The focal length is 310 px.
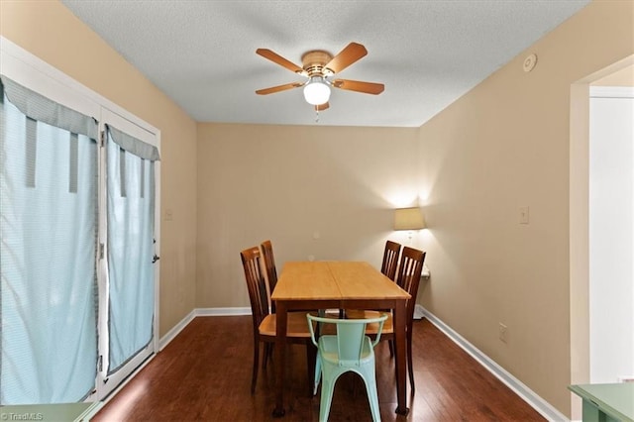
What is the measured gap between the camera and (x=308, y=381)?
235 centimetres

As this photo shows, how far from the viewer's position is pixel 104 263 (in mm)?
2145

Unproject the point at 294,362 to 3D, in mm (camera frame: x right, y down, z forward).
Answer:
(-198, 1343, 2750)

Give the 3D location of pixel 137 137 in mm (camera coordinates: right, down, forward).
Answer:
(-1510, -620, 2598)

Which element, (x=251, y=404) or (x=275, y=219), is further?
(x=275, y=219)

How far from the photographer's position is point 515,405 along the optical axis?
6.90ft

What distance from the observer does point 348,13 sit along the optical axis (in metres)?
1.85

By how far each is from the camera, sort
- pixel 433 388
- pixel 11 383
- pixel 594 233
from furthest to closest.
pixel 433 388 > pixel 594 233 > pixel 11 383

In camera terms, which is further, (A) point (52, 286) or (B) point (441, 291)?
(B) point (441, 291)

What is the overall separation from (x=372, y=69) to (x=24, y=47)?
7.24 ft

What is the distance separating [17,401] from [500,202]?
323 centimetres

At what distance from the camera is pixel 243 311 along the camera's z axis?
13.2 ft

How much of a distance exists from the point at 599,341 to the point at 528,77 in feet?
5.94

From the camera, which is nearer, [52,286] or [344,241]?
[52,286]

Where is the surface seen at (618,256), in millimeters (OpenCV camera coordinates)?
(1887, 282, 1936)

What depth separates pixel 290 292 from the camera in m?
2.02

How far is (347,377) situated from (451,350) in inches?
46.0

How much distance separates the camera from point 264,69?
256cm

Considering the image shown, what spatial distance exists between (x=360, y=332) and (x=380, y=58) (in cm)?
199

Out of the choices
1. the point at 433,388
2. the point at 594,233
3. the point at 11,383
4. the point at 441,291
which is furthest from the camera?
the point at 441,291

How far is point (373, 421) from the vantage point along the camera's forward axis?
5.86 ft

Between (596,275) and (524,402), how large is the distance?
3.24 ft

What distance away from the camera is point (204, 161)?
4039 mm
